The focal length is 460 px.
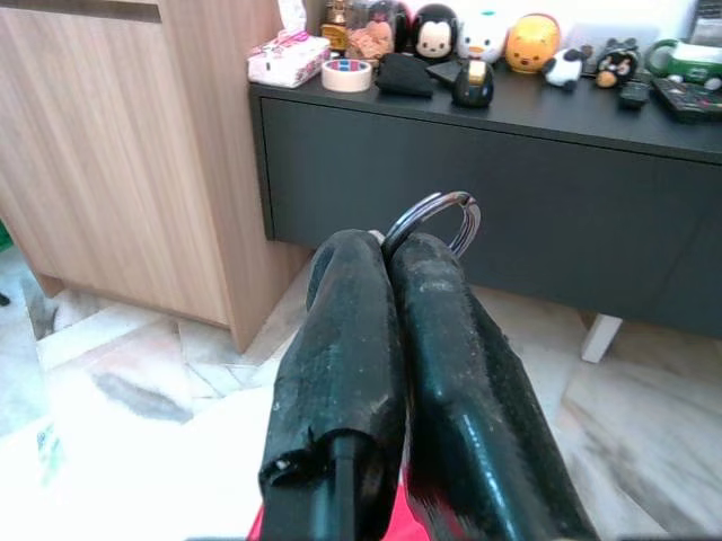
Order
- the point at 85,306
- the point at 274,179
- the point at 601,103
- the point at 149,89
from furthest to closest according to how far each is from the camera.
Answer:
the point at 85,306, the point at 274,179, the point at 601,103, the point at 149,89

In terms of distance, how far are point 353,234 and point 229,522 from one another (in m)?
0.853

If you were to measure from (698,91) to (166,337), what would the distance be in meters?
1.212

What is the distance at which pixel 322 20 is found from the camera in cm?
102.9

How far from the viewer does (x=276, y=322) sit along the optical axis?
44.81 inches

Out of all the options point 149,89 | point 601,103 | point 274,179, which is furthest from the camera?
point 274,179

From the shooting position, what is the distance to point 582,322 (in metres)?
1.149

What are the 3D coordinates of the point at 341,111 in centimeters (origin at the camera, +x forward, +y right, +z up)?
(80.3, -2.4, 27.2)

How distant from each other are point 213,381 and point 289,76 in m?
0.651

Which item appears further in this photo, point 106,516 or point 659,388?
point 659,388

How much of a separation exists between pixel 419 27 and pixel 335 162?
0.370 m

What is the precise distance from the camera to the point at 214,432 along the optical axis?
90.2 cm

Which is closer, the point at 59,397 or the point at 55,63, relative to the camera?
the point at 55,63

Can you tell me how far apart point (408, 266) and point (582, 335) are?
1.192 meters

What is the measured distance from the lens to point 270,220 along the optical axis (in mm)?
998

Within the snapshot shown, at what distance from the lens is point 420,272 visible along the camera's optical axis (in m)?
0.075

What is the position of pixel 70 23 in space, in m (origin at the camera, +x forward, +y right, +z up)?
(0.678, -0.422, 0.359)

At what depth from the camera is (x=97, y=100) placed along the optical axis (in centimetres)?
74.9

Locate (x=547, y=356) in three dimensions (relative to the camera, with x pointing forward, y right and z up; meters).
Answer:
(1.062, 0.455, -0.218)

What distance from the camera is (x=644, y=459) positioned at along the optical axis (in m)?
0.865

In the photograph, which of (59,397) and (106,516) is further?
(59,397)

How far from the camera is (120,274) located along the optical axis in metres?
1.019

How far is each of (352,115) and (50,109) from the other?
0.527 meters
